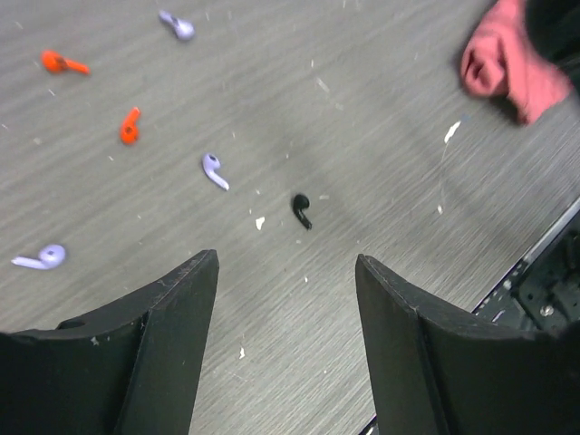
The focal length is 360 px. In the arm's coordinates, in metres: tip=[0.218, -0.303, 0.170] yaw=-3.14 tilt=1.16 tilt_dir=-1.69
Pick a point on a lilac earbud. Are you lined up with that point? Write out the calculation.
Lilac earbud: at (210, 162)
Where the gripper would land if lowered vertically: (237, 284)
Error right in the image ≈ -0.029 m
Error up in the image ≈ 0.097 m
Image right, in the arm's axes = (cos(yaw), sin(yaw)) = (cos(-3.14), sin(-3.14)) = (-1.000, -0.002)
Image up, in the arm's axes = (-sin(yaw), cos(yaw)) = (0.002, -1.000)
Move = error right * image right + error up * image up = -0.029 * (-1.000, -0.002) + 0.097 * (0.002, -1.000) = (0.029, -0.097) m
New position = tip + move = (0.218, -0.303) + (0.029, -0.097) = (0.247, -0.400) m
Length of the move = sqrt(0.029^2 + (-0.097)^2) = 0.101 m
Lined up (within 0.02 m)? 0.101 >= 0.02, so no
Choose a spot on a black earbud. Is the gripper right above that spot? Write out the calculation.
Black earbud: at (301, 203)
Where the gripper would land if lowered vertically: (237, 284)
Error right in the image ≈ 0.051 m
Error up in the image ≈ 0.072 m
Image right, in the arm's axes = (cos(yaw), sin(yaw)) = (cos(-3.14), sin(-3.14)) = (-1.000, -0.002)
Image up, in the arm's axes = (-sin(yaw), cos(yaw)) = (0.002, -1.000)
Move = error right * image right + error up * image up = 0.051 * (-1.000, -0.002) + 0.072 * (0.002, -1.000) = (-0.051, -0.072) m
New position = tip + move = (0.218, -0.303) + (-0.051, -0.072) = (0.167, -0.375) m
Length of the move = sqrt((-0.051)^2 + (-0.072)^2) = 0.088 m
Lined up (within 0.02 m)? 0.088 >= 0.02, so no
